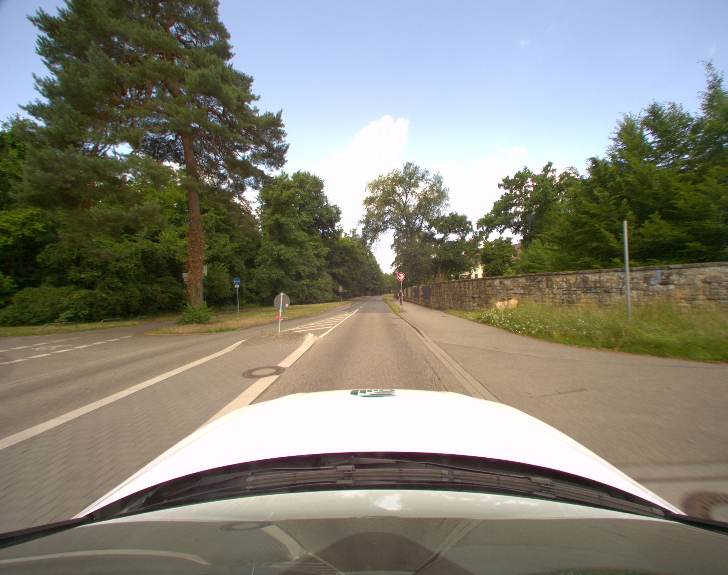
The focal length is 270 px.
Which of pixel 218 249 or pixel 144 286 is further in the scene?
pixel 218 249

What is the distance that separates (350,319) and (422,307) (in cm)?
963

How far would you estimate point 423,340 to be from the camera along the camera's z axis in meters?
7.99

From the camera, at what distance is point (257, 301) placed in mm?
41535

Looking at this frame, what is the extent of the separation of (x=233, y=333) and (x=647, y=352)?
13.4m

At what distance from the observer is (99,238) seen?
11.0 metres

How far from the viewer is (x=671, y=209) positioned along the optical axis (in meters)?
9.72

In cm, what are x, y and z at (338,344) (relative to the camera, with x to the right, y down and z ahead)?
(-84, 158, 742)

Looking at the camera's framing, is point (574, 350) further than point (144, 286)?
No

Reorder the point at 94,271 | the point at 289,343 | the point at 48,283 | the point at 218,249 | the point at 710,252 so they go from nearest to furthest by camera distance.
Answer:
the point at 289,343 < the point at 710,252 < the point at 48,283 < the point at 94,271 < the point at 218,249

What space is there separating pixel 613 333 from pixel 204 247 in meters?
18.1

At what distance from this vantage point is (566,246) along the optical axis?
49.7 ft

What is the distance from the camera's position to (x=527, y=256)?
42415 millimetres

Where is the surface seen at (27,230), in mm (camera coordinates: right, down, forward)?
(-21903, -3516, 17477)

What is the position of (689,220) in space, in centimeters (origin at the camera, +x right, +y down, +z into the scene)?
(1271, -255, 1082)

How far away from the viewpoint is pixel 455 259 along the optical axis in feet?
159

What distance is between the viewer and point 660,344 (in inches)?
212

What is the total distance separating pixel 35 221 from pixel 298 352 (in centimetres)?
2252

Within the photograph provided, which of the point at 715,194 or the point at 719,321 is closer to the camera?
the point at 719,321

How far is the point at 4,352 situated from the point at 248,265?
3477 centimetres

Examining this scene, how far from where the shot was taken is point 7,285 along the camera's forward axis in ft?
53.8

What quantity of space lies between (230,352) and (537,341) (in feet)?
25.8

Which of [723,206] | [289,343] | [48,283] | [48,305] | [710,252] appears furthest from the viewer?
[48,283]
